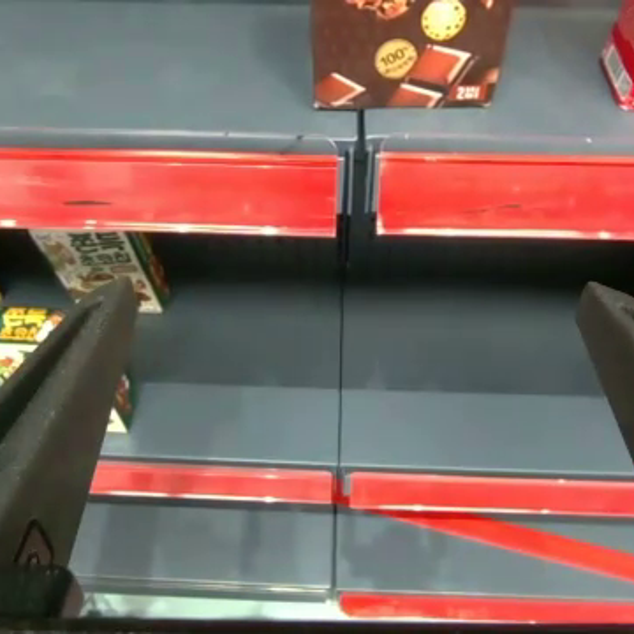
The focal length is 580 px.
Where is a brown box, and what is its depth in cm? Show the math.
Pixel: (405, 51)
Edges: (314, 54), (502, 54)
Size in pixels = 502 - 314 = 188 px
Physical size ≈ 9.1 cm
Depth = focal length * physical size / size in pixels = 580 * 9.1 / 188 = 28.1 cm
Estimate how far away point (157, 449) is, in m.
0.634
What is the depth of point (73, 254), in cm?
63.3
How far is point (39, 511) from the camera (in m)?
0.081
